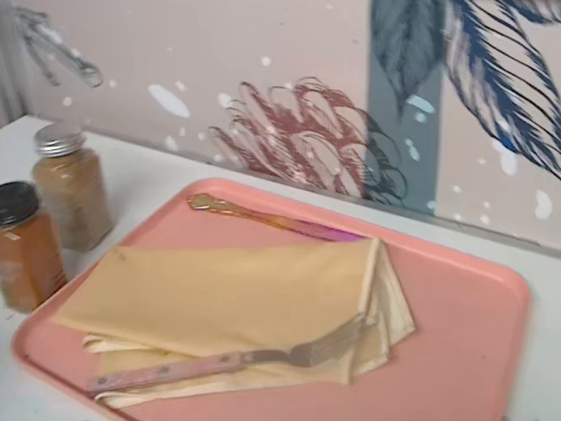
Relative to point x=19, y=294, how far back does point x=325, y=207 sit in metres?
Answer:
0.097
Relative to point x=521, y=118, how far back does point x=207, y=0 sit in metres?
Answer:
0.112
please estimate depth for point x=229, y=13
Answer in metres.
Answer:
0.650
